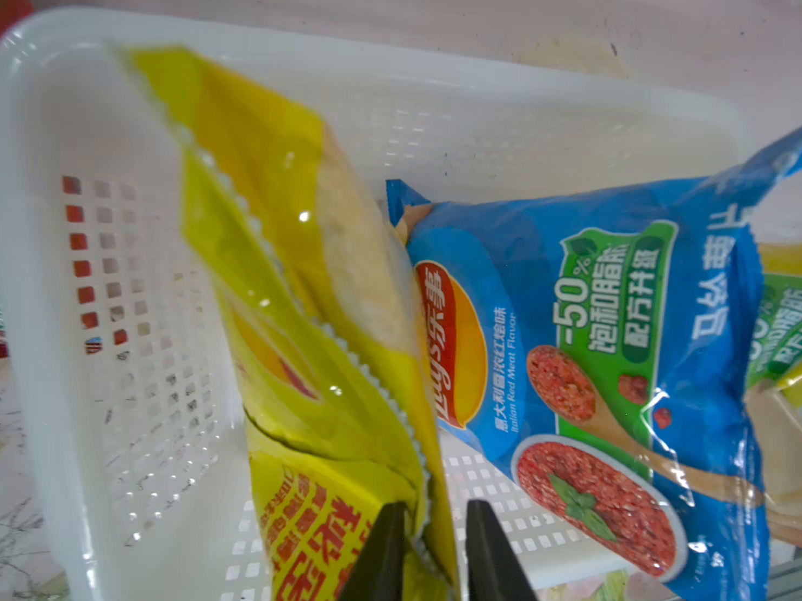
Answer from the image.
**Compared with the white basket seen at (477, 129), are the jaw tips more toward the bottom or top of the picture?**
bottom

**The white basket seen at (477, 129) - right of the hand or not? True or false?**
true

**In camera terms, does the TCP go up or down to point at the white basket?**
up

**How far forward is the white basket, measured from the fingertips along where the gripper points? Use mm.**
roughly 135 mm

